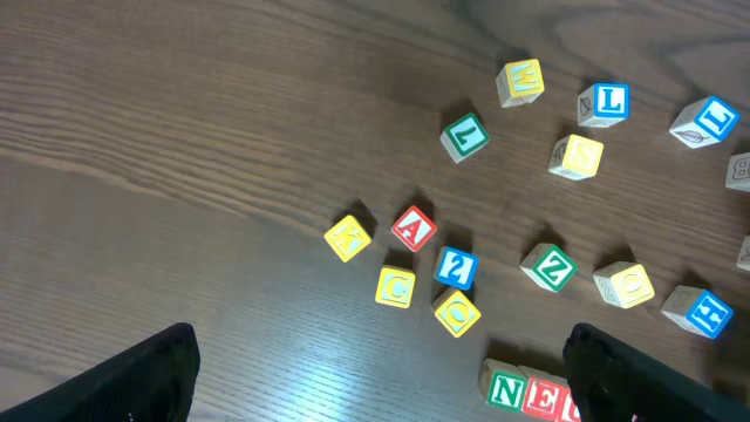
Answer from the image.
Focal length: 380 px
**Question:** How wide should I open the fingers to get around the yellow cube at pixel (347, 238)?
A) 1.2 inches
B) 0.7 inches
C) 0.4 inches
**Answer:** A)

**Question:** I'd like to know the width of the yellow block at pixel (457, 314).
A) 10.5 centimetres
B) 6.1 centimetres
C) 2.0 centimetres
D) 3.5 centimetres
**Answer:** D)

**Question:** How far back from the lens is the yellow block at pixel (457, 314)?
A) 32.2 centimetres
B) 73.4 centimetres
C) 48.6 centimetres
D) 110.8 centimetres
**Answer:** A)

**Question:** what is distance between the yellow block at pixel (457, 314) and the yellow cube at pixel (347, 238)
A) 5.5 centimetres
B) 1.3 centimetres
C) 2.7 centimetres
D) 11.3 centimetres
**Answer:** D)

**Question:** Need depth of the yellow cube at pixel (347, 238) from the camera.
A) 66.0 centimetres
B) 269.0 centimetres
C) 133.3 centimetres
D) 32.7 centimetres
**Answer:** D)

